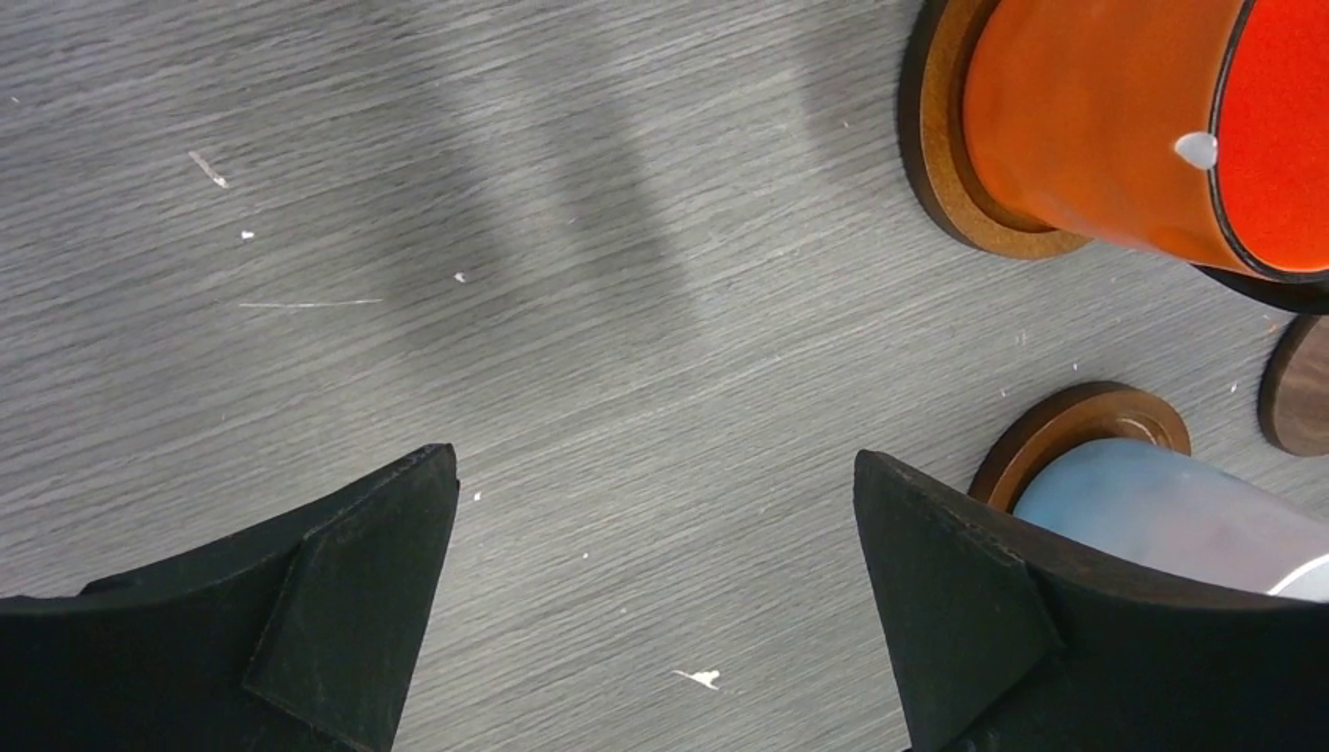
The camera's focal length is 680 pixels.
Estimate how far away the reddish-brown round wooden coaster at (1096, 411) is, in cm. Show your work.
Real size ≈ 8.6 cm
Edge pixels: (980, 468), (1170, 407)
Size in the image = √((1170 - 980)² + (468 - 407)²) = 200 px
Distance = focal length · real size / size in the image = 680 · 8.6 / 200 = 29.2 cm
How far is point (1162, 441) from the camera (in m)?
0.286
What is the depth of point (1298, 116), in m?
0.178
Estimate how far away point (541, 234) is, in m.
0.201
